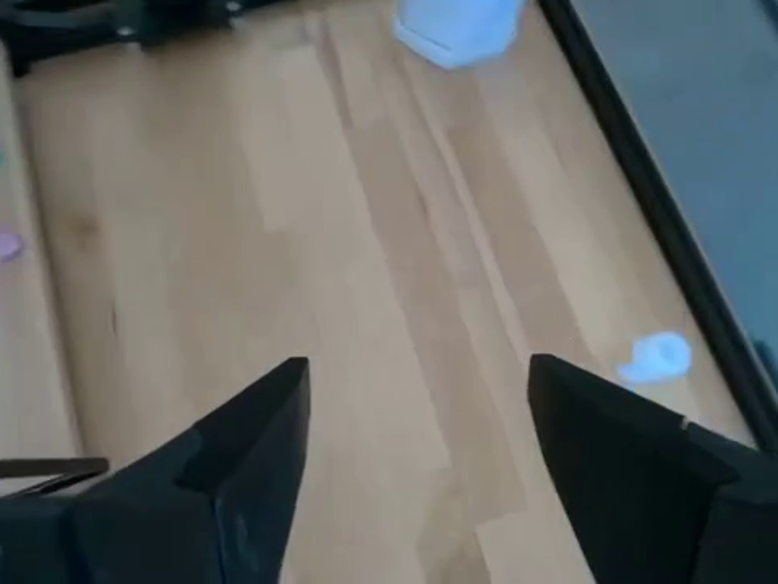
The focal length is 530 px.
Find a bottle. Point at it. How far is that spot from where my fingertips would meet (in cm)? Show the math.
Where the fingertips would meet: pixel (423, 378), depth ≈ 10.9 cm
Bottle: pixel (660, 356), depth ≈ 38.4 cm
Ahead = object depth − fingertip depth = 38.4 − 10.9 = 27.5 cm
Right of the fingertips ≈ 20.2 cm
Down from the fingertips ≈ 3.1 cm
Distance = √(ahead² + right² + down²) = √(27.5² + 20.2² + 3.1²) = 34.3 cm
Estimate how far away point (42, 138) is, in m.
0.499
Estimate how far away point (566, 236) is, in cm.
47.7
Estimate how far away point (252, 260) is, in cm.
46.7
